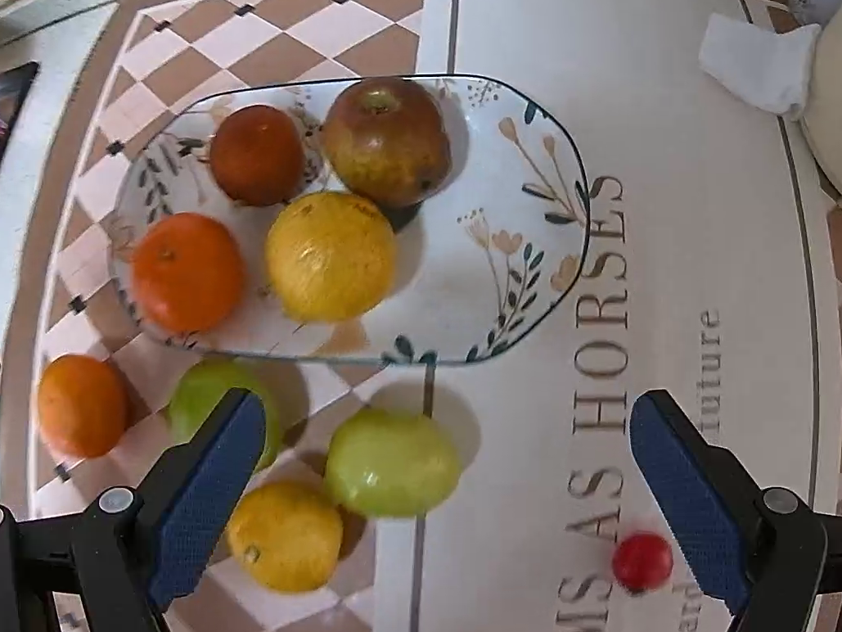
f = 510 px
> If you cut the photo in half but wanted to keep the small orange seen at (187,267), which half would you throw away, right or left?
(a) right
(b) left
(a) right
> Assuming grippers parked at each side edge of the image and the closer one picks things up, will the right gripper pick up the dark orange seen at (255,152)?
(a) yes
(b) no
(b) no
